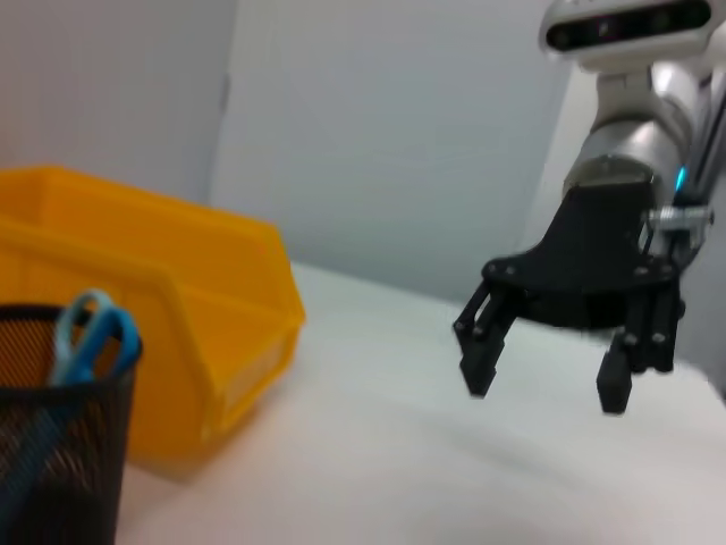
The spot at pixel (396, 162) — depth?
0.850m
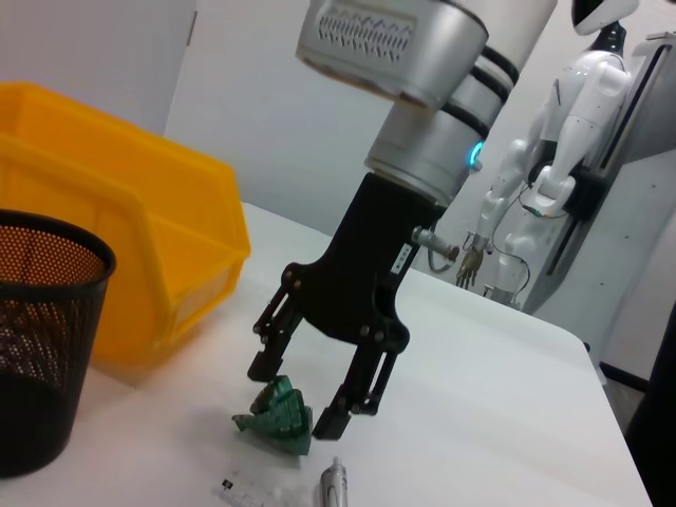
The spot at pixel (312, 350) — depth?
0.529m
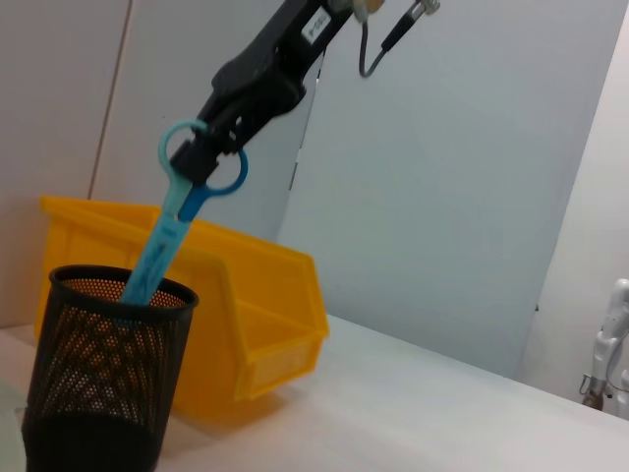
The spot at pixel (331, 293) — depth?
0.930m
